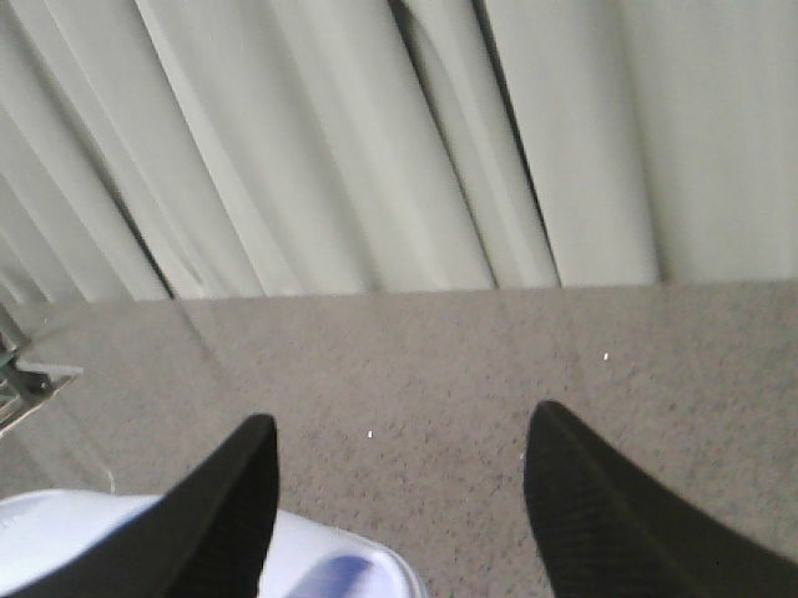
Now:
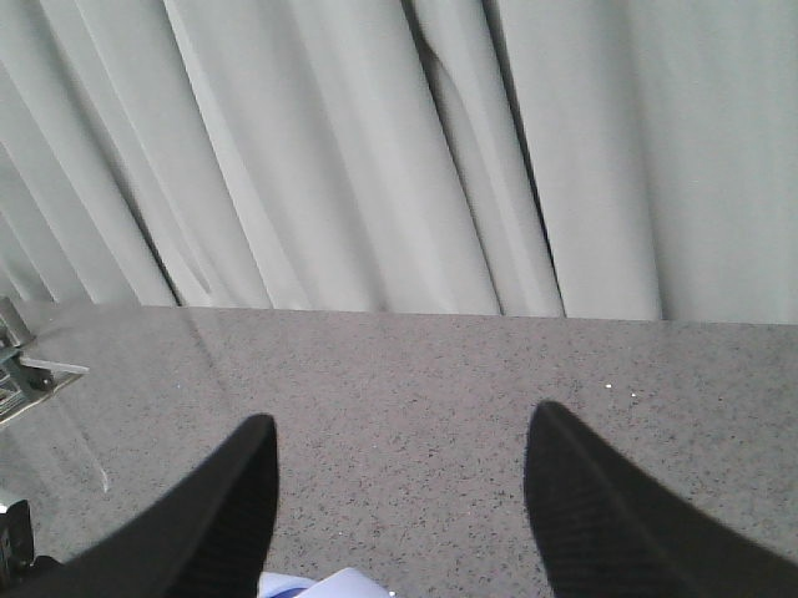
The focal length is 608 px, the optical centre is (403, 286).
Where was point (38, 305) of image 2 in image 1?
[34, 307]
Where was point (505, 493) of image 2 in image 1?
[503, 476]
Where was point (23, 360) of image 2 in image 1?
[19, 365]
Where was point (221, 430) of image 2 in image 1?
[217, 425]
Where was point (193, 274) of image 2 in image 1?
[183, 266]
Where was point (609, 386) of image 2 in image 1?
[606, 357]
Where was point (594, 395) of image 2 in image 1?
[591, 367]
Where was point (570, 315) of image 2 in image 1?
[565, 283]
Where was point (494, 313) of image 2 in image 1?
[487, 285]
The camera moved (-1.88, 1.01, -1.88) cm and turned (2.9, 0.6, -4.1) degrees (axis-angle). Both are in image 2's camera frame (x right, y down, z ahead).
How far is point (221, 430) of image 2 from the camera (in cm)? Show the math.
In image 1: (217, 425)
Lens distortion: small
With the camera's turn undone = (217, 425) rotated by (-2.9, -0.6, 4.1) degrees = (197, 444)
Disparity in x = 197 - 221 = -24 px
Pixels from centre = 197 - 403 = -206 px
Depth = (focal length * move right - pixels from centre * move ahead) / disparity = (608 * (-1.88) - (-206) * (-1.88)) / (-24) = (-1143.04 - 387.28) / (-24) = -1530.32 / (-24) = 63.8 cm
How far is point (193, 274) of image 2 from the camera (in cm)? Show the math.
In image 1: (183, 266)
Lens distortion: small
With the camera's turn undone = (183, 266) rotated by (-2.9, -0.6, 4.1) degrees = (177, 281)
Disparity in x = 177 - 193 = -16 px
Pixels from centre = 177 - 403 = -226 px
Depth = (focal length * move right - pixels from centre * move ahead) / disparity = (608 * (-1.88) - (-226) * (-1.88)) / (-16) = (-1143.04 - 424.88) / (-16) = -1567.92 / (-16) = 98.0 cm
